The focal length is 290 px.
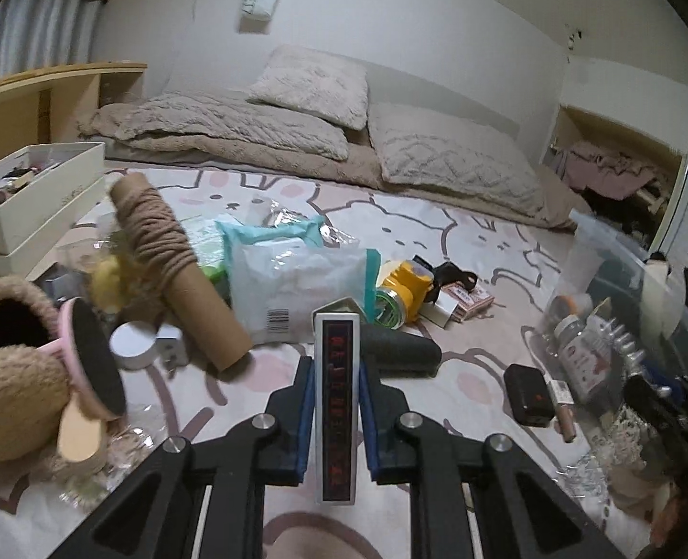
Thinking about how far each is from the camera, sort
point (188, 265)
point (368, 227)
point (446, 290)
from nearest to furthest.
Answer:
1. point (188, 265)
2. point (446, 290)
3. point (368, 227)

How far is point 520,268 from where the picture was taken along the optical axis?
57.9cm

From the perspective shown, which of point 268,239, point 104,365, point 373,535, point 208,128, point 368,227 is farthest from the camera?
point 208,128

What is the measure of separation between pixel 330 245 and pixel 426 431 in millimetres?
247

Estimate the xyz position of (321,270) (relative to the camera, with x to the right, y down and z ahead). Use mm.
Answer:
(-22, -9, 283)

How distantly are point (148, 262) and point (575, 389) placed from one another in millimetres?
492

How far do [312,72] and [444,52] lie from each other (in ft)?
2.06

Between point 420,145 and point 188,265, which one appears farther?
point 420,145

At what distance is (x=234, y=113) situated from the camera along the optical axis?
0.68m

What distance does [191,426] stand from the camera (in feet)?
0.60

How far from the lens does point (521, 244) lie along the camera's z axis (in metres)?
0.70

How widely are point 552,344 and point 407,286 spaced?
0.24m

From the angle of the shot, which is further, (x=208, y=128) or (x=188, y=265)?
(x=208, y=128)

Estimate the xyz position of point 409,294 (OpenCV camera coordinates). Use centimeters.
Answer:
(7.5, 1.6, 33.1)

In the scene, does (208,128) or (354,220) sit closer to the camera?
(354,220)

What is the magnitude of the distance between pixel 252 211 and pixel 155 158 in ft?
1.33

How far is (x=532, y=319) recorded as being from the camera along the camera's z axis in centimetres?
42.3

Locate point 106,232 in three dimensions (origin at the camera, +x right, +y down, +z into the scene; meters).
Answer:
(-0.227, -0.047, 0.211)

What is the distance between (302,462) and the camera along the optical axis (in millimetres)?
68

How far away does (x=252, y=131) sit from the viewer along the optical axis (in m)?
0.69

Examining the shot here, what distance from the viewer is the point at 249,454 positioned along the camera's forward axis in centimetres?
6.2

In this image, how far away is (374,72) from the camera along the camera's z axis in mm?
968

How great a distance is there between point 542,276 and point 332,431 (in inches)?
25.99
